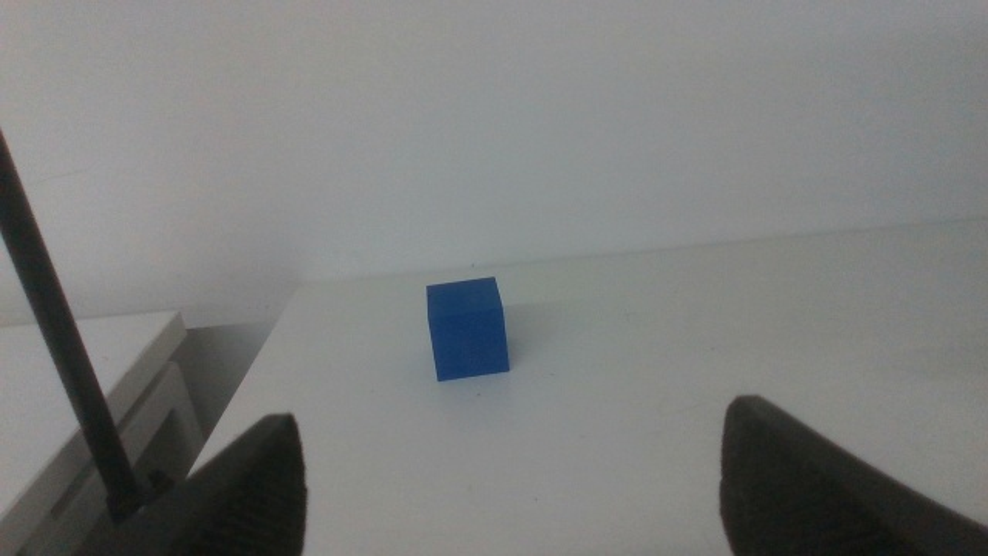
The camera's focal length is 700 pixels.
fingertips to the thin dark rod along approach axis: 271 millimetres.
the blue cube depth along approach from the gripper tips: 347 millimetres.
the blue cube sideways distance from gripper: Left: 23 millimetres.
